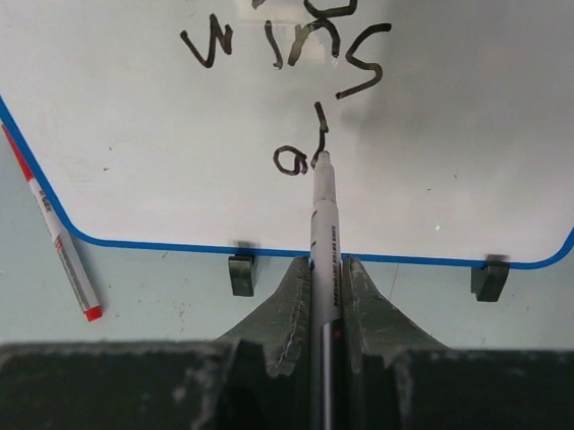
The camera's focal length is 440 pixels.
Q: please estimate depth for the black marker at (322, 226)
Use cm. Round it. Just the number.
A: 15
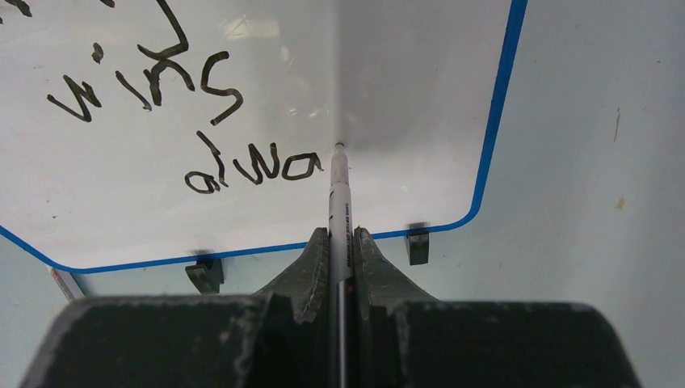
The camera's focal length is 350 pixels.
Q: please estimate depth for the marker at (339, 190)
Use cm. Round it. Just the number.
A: 15
